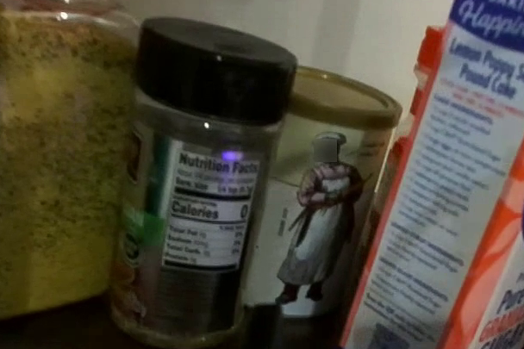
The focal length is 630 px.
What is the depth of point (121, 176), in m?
0.244
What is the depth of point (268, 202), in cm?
26.8
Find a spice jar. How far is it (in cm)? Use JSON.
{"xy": [216, 73], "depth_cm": 20.3}
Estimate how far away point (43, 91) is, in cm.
20.5
